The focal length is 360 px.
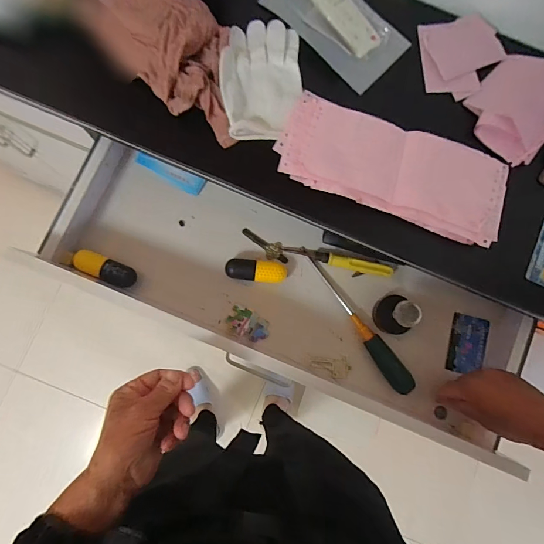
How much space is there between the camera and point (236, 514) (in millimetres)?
374

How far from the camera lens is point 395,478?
129.9 centimetres

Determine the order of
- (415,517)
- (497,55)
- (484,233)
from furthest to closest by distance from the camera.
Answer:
(415,517) → (497,55) → (484,233)

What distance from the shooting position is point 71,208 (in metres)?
0.49

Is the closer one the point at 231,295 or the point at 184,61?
the point at 184,61

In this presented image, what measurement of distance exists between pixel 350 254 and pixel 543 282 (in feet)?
0.79

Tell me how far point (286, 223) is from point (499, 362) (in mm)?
368

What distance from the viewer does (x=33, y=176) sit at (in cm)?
128.6

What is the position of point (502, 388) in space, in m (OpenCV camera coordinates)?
(0.259, 0.132, 0.406)

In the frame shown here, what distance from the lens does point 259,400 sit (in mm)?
1251

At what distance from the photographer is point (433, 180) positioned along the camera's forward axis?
42.6 centimetres

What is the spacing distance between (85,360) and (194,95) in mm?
1407

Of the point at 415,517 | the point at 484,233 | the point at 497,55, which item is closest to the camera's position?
the point at 484,233

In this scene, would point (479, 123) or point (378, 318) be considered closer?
point (479, 123)

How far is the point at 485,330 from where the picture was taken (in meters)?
0.54

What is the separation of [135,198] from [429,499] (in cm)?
137.9

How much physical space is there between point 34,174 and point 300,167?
125.8 cm

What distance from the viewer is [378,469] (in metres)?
1.31

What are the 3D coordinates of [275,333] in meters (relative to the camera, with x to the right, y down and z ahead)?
(0.006, 0.092, 0.533)

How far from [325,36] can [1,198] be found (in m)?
2.04

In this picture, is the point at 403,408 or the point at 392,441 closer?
the point at 403,408

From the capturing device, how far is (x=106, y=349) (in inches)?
61.01

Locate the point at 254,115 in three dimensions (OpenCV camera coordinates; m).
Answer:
(-0.021, -0.188, 0.433)
